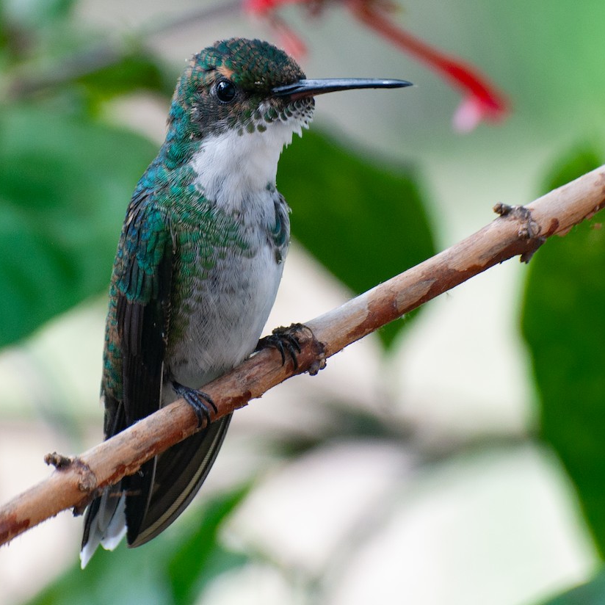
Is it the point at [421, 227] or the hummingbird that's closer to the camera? the hummingbird
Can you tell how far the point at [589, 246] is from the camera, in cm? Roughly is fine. 27 cm
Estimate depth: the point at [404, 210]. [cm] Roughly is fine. 28 cm
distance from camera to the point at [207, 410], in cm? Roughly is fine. 20 cm
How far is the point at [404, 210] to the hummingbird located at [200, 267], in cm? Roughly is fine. 6 cm
